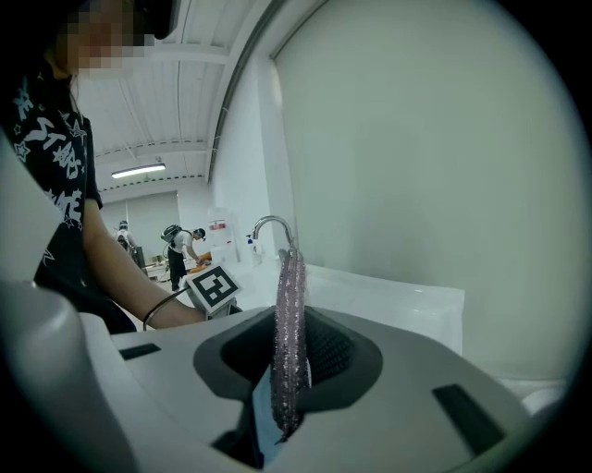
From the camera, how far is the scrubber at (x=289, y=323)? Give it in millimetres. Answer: 84 mm.
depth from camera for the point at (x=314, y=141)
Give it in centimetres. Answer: 60.4 cm.
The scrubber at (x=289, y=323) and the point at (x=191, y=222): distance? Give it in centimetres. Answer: 441.8 cm.
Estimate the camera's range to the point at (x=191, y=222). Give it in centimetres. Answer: 341.9 cm.
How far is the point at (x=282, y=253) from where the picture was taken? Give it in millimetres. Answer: 466 mm.
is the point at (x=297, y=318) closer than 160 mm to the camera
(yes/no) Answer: Yes.
